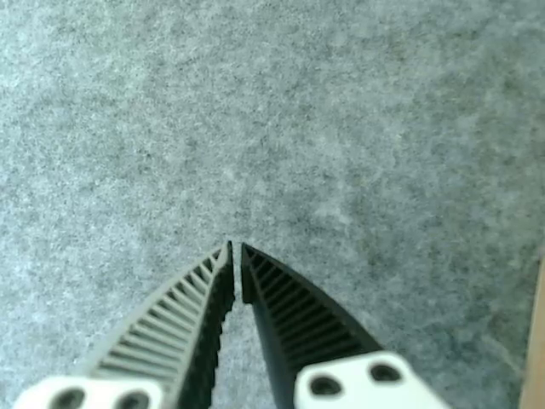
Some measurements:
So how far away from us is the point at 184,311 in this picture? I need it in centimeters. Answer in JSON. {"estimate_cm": 9.7}
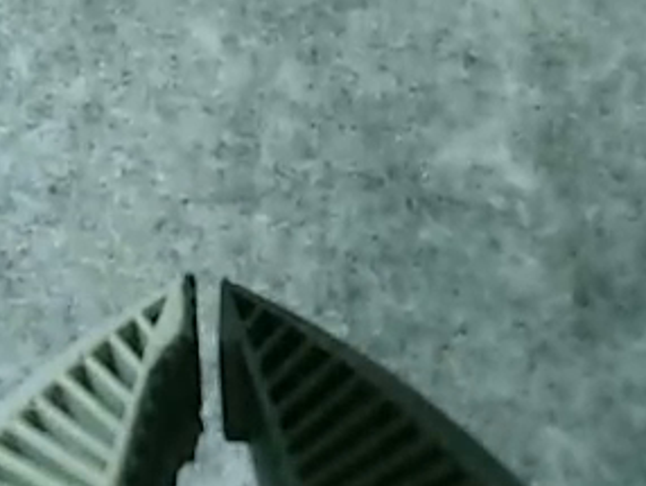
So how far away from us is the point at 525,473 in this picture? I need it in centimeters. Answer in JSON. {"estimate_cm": 15.4}
